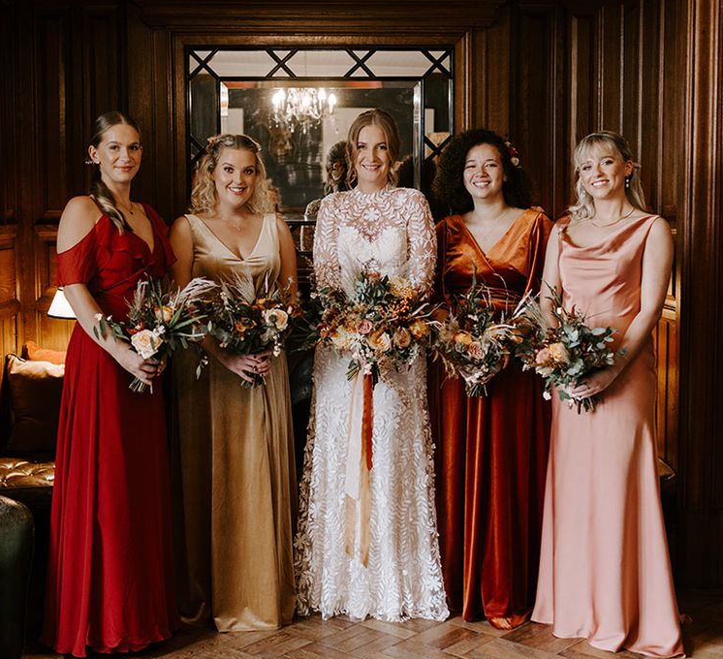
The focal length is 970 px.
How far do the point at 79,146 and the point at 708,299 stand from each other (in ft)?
9.84

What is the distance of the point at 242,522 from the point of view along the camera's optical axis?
3.79 metres

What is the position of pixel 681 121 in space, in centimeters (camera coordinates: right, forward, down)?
(137, 415, -89)

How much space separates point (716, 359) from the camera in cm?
413

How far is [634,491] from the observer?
3550 mm

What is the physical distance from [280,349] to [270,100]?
1639 millimetres

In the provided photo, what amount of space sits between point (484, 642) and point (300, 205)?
2.21 metres

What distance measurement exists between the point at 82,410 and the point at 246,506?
750mm

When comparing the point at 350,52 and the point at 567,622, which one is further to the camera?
the point at 350,52

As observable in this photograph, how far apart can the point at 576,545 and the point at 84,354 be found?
1939 mm

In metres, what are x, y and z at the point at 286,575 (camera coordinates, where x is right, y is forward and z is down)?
(-0.30, 3.89, 0.98)

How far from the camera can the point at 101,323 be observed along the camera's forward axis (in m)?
3.33

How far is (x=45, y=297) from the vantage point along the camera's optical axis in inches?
185

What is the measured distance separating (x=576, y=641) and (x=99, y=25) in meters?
3.52

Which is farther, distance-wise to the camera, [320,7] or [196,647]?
[320,7]

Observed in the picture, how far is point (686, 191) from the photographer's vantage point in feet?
13.5

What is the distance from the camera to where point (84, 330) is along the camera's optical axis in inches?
137

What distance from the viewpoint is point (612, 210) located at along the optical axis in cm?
359

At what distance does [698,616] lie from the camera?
12.8 feet

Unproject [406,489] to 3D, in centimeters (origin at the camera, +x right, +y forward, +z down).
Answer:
(18, 385, 63)
